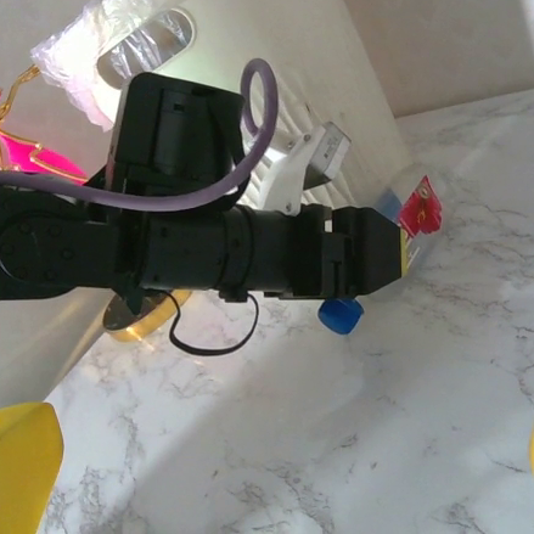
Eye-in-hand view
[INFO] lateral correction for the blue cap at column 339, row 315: right
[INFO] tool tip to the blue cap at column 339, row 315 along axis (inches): 9
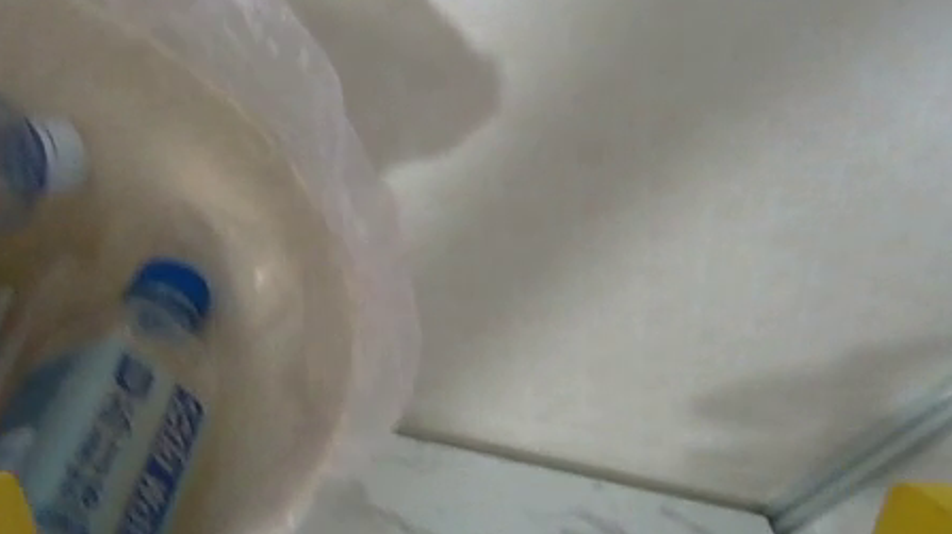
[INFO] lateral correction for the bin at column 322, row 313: left
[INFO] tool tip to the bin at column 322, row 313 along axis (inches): 7
